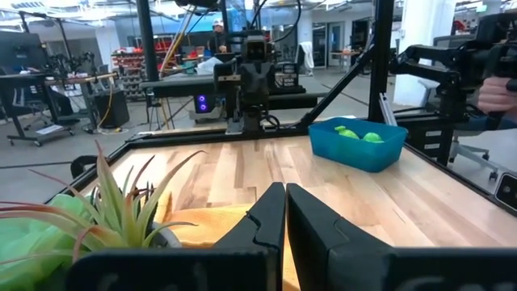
the tupperware estimated length:
208 millimetres.
